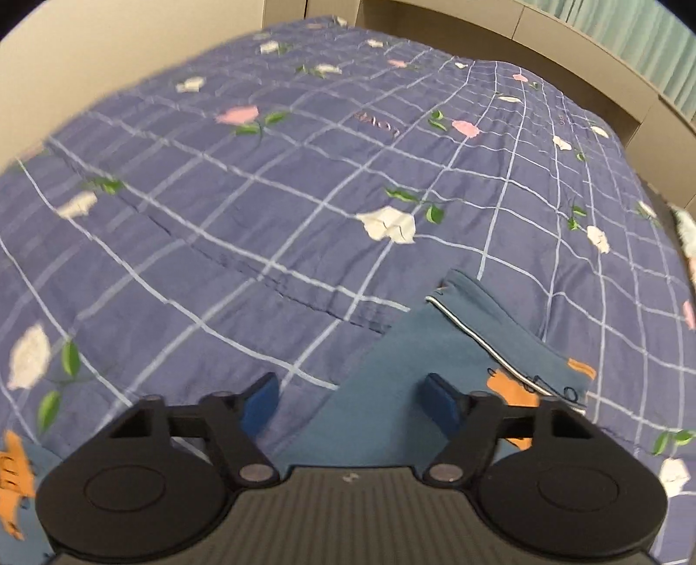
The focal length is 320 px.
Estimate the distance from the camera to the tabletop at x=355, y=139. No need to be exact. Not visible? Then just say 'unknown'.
unknown
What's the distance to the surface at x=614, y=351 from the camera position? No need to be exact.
about 8 in
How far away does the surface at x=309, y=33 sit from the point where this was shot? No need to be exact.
about 24 in
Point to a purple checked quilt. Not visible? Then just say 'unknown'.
x=305, y=182
